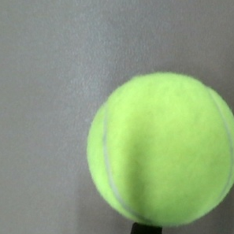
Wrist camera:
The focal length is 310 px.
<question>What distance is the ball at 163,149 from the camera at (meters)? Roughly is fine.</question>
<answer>0.13</answer>
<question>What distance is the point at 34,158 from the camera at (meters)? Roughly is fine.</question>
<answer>0.17</answer>
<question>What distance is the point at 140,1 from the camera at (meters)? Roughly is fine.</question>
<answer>0.16</answer>
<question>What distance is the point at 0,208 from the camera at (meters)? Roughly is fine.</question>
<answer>0.17</answer>
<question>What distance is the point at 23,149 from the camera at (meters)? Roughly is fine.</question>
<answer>0.17</answer>
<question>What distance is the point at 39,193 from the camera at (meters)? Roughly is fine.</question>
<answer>0.17</answer>
